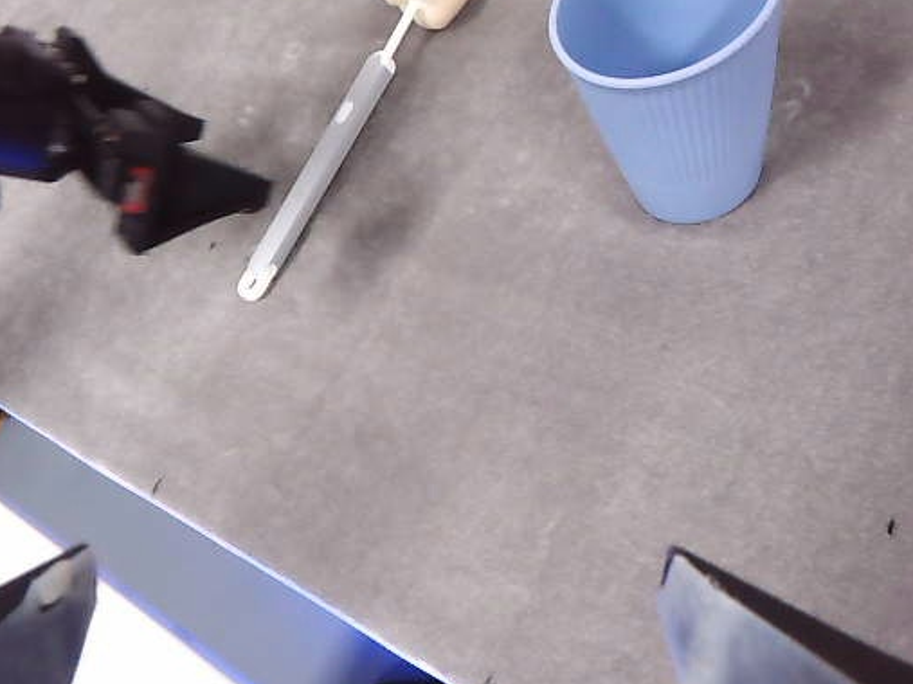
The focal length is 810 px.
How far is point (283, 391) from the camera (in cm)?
44.0
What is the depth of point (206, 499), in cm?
43.5
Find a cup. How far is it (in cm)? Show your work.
Location: (670, 87)
Edges: (584, 102), (771, 102)
Size in pixels = 771 - 584 = 187 px
True size ~ 7.2 cm
Distance = focal length * true size / size in pixels = 810 * 7.2 / 187 = 31.2 cm
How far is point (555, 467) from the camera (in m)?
0.356
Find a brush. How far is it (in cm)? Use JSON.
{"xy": [325, 159], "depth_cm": 47.9}
